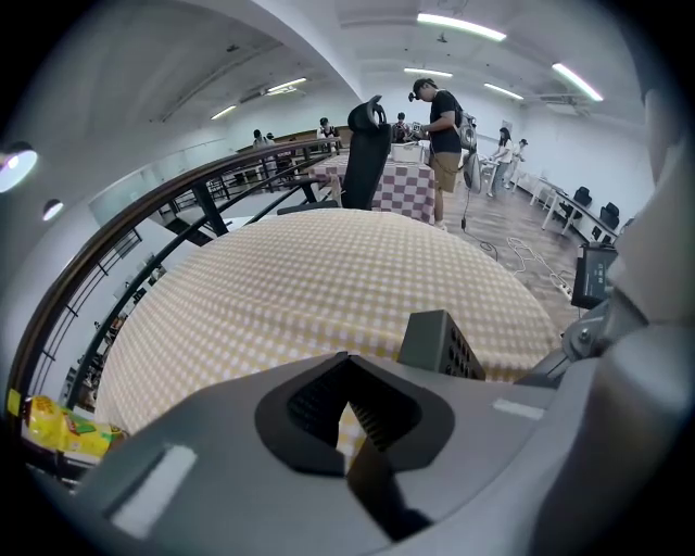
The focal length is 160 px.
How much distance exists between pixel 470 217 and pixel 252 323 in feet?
9.618

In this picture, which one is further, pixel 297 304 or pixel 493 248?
pixel 493 248

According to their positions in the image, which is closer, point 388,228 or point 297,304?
point 297,304

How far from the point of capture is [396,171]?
1.118 meters

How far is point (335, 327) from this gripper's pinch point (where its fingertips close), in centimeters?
10.2

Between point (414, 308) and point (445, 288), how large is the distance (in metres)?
0.076

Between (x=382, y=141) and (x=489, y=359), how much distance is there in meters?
0.788

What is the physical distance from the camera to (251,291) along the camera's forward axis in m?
0.269

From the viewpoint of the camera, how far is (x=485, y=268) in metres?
0.279

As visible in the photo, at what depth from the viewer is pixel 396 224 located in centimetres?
39.0

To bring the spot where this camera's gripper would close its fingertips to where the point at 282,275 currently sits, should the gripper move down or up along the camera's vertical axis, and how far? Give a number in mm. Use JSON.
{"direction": "up", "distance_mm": 52}

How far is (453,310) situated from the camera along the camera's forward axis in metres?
0.223

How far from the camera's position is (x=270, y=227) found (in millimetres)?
422

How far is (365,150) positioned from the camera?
2.230ft

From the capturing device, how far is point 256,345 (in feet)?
0.654

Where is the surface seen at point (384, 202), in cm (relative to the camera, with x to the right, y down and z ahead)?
(31.8, -61.6, 131.3)

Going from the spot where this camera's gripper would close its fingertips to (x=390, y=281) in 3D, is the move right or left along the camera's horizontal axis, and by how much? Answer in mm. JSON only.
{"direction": "right", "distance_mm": 63}

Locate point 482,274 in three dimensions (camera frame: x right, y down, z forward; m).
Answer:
(0.266, -0.001, 0.269)

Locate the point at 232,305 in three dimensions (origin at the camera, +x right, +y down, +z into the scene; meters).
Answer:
(-0.199, 0.054, 0.248)

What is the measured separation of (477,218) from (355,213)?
2662mm

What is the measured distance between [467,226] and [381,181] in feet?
5.159

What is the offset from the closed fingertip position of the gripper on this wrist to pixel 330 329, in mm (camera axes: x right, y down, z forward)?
(-30, 19, 97)

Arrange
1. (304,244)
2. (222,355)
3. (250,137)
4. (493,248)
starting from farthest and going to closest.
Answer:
1. (250,137)
2. (493,248)
3. (304,244)
4. (222,355)

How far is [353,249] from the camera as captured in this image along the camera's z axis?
12.87 inches

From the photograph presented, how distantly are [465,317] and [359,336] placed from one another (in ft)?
0.535

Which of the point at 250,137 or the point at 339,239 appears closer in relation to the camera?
the point at 339,239

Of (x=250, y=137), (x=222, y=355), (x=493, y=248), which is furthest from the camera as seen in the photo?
(x=250, y=137)
